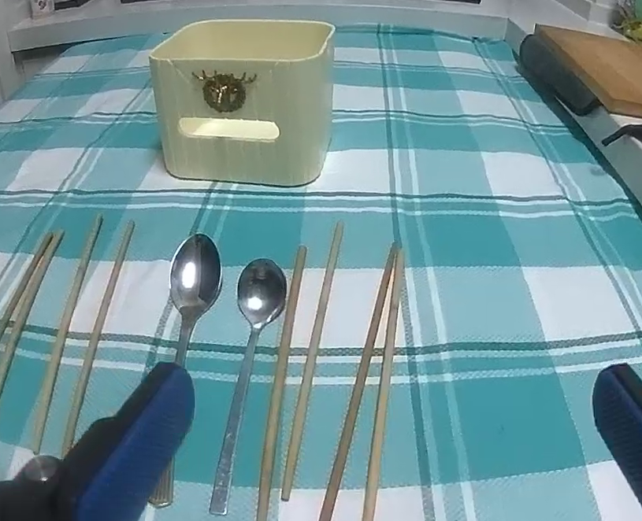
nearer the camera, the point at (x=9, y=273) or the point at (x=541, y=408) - the point at (x=541, y=408)
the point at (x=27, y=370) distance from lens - 293 millimeters
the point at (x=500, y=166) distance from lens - 473 millimeters
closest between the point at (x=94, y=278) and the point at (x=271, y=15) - the point at (x=94, y=278)
